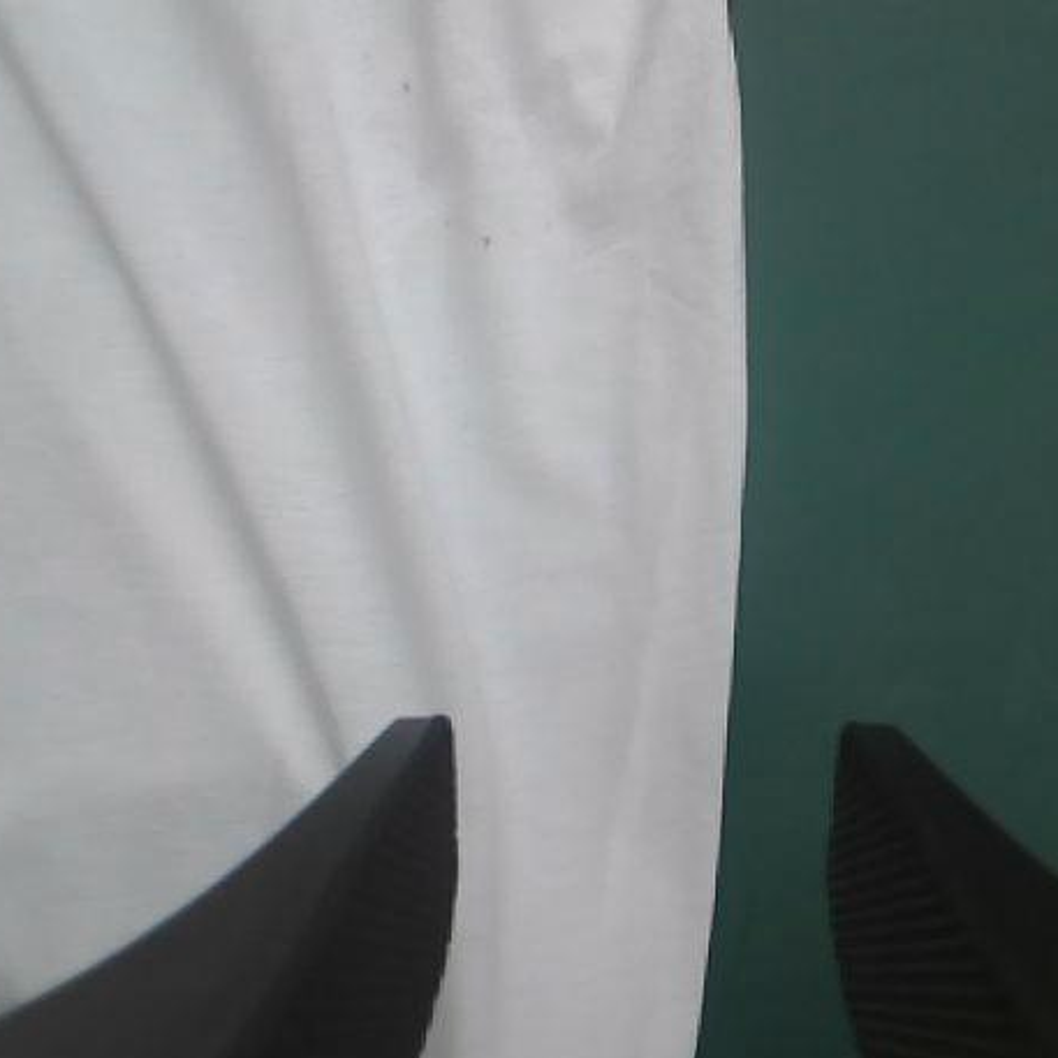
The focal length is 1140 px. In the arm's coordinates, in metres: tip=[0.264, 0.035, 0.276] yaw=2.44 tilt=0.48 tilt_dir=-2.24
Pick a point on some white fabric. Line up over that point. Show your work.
White fabric: pixel (318, 318)
Spot straight below the gripper: (645, 703)
Error right in the picture ≈ -0.089 m
Error up in the picture ≈ 0.100 m
Picture right, in the arm's axes = (cos(yaw), sin(yaw)) = (cos(2.44), sin(2.44)) = (-0.764, 0.645)
Picture up, in the arm's axes = (-sin(yaw), cos(yaw)) = (-0.645, -0.764)
Move = error right · picture right + error up · picture up = -0.089 · (-0.764, 0.645) + 0.100 · (-0.645, -0.764) = (0.003, -0.134) m
New position = tip + move = (0.264, 0.035) + (0.003, -0.134) = (0.267, -0.099) m
Distance to move = √(0.003² + (-0.134)²) = 0.134 m
Lined up to begin with (within 0.02 m)? 0.134 ≥ 0.02, so no
